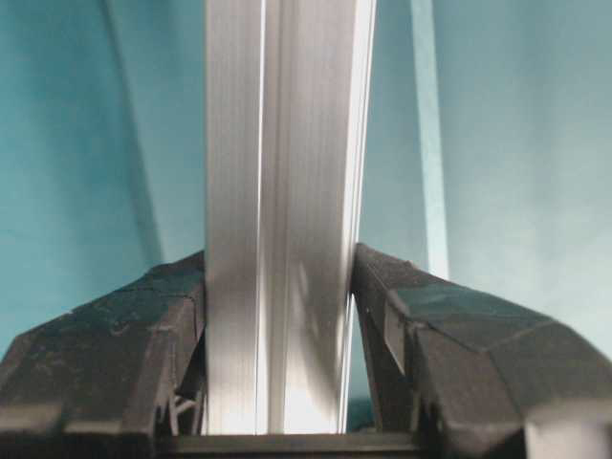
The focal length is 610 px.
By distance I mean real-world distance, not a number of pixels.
- point-to-point distance the point at column 282, row 125–the point at column 308, row 285: 0.035m
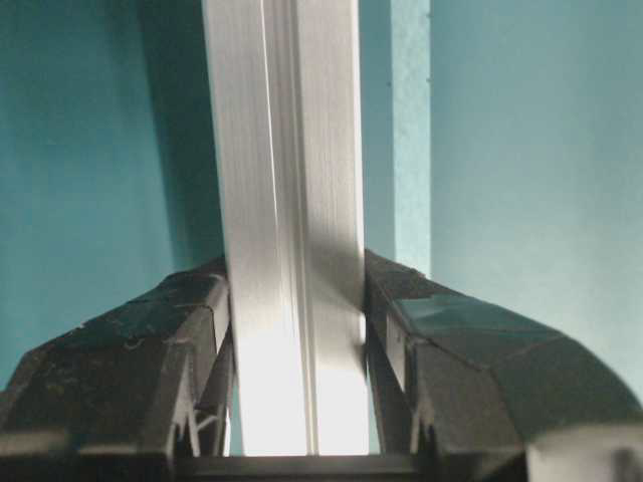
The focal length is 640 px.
- point-to-point distance the point at column 333, row 314–the point at column 17, row 263: 0.138m
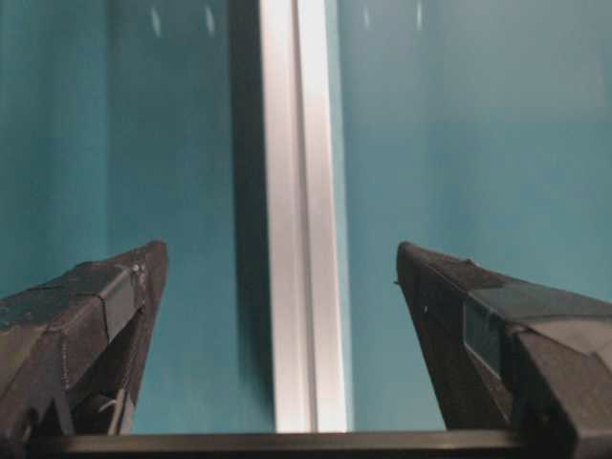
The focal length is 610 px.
- point-to-point distance the point at column 205, row 287–the point at column 248, row 382: 0.055m
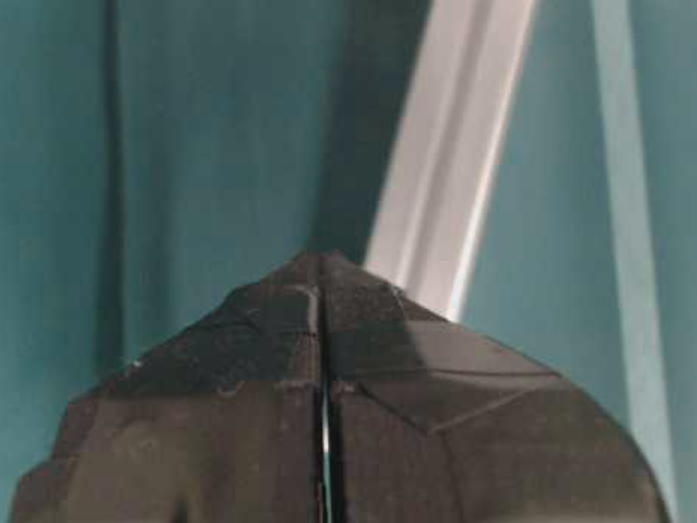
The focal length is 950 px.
- point-to-point distance the point at column 200, row 18–the point at column 597, row 198: 0.164m
